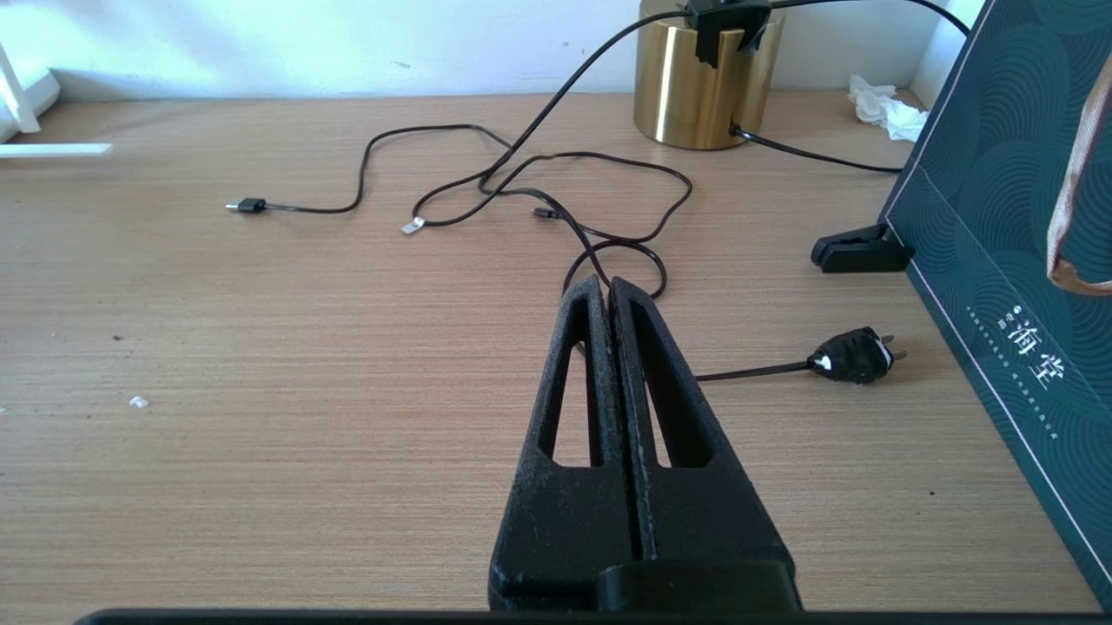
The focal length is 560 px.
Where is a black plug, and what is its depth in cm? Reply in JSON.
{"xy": [855, 358], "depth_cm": 32.2}
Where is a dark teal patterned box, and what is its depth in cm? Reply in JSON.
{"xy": [982, 189], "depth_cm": 31.7}
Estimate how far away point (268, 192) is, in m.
0.46
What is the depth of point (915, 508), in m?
0.28
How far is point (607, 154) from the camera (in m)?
0.49
